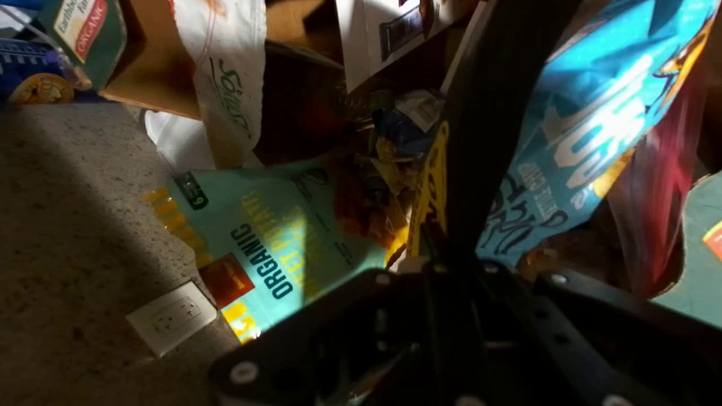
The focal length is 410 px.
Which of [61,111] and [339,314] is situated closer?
[339,314]

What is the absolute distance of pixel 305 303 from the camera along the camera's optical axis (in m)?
0.423

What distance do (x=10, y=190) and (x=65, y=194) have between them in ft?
0.199

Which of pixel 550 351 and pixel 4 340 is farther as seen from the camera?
pixel 4 340

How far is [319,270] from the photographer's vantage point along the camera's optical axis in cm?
44.5

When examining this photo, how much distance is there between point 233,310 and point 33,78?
495 millimetres

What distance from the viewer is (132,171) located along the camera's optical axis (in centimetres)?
69.5

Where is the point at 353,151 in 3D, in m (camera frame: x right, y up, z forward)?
(-0.014, 0.066, 0.523)

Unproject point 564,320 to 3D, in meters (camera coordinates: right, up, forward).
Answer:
(0.046, -0.027, 0.096)

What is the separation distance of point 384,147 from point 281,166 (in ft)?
0.408

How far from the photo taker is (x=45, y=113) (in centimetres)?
65.1

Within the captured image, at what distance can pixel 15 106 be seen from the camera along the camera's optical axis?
0.619 metres

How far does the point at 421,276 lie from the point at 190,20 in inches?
12.93

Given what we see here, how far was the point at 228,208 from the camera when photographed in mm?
426

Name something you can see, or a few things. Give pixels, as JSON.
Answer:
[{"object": "blue bag", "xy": [598, 124]}, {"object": "black bag", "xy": [496, 101]}]

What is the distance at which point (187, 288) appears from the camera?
604mm

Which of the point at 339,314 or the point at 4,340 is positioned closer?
the point at 339,314

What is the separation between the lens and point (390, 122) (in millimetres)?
475
